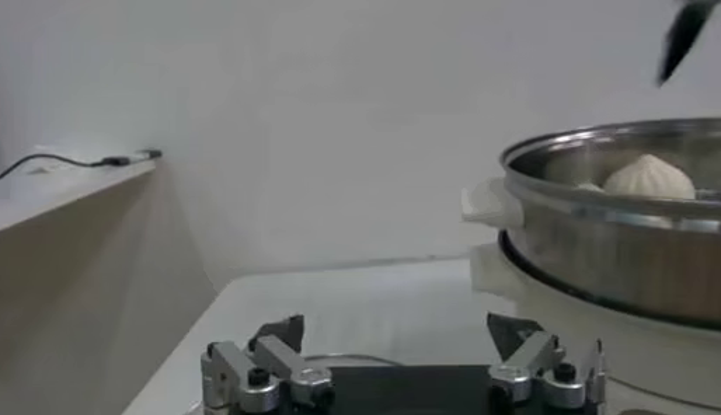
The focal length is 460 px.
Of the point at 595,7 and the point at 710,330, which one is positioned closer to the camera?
the point at 710,330

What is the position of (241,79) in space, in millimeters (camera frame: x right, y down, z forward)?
(-177, -192, 698)

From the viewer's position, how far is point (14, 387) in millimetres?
897

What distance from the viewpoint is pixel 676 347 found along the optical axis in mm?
259

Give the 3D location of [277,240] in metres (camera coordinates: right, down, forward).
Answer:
(-0.137, 0.054, 0.761)

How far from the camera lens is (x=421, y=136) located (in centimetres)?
69.1

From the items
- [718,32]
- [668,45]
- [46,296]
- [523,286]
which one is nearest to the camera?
[523,286]

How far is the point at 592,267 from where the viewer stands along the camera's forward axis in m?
0.282

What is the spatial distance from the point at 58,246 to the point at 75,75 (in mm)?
294

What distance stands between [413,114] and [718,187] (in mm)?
386

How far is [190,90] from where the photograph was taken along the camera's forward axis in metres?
0.712

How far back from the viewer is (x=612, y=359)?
0.956 feet

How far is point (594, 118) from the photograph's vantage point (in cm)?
65.4

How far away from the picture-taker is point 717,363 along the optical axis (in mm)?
250

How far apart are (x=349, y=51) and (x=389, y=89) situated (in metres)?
0.078

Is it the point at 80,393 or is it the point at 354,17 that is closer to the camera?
the point at 354,17

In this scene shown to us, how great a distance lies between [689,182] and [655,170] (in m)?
0.034

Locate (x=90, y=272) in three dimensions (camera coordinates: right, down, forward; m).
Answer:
(-0.472, 0.114, 0.812)

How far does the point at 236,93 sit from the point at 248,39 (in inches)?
3.15

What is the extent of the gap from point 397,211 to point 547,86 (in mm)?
284

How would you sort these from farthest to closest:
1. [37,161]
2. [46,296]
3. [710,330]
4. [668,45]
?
1. [46,296]
2. [37,161]
3. [668,45]
4. [710,330]

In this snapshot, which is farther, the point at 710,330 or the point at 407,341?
the point at 407,341

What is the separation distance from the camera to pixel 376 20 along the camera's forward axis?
653 mm
